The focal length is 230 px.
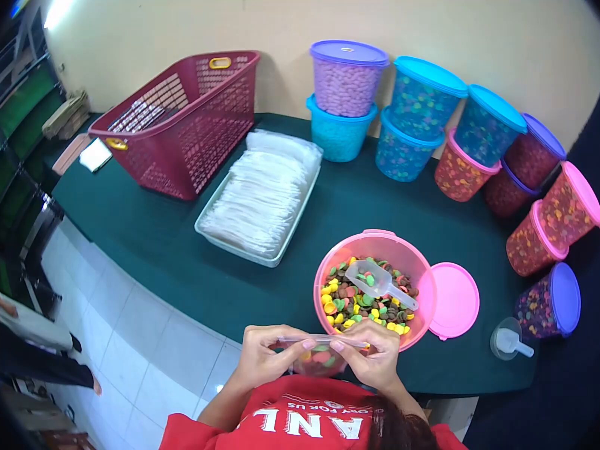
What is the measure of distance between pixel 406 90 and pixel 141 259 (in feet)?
2.84

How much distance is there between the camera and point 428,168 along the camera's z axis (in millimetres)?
733

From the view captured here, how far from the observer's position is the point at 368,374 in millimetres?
214

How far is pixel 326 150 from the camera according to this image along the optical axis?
71.6cm

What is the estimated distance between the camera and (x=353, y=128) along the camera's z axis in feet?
2.02

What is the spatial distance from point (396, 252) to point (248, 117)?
2.282 ft

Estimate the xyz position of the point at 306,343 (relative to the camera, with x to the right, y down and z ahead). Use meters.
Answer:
(0.007, 0.132, 0.233)

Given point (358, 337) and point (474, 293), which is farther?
point (474, 293)

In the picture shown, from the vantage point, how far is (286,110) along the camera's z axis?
86.1 centimetres

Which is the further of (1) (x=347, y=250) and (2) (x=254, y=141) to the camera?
(2) (x=254, y=141)

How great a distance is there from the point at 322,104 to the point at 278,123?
12.37 inches

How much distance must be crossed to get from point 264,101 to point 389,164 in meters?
0.56

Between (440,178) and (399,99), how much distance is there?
0.32 meters

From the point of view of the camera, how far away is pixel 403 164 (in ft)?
2.08

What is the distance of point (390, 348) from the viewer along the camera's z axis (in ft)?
0.72

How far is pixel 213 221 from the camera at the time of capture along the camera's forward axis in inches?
19.67

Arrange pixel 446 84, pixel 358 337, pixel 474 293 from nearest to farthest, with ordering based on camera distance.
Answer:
pixel 358 337, pixel 446 84, pixel 474 293

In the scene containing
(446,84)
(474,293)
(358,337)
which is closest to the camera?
(358,337)

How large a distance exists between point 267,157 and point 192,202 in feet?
0.90

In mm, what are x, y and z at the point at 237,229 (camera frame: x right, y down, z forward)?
(-136, 10, 489)

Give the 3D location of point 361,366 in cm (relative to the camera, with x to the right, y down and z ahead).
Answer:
(6.9, 16.1, 21.8)

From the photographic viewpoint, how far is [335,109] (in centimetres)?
57.1

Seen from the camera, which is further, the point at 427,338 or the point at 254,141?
the point at 254,141
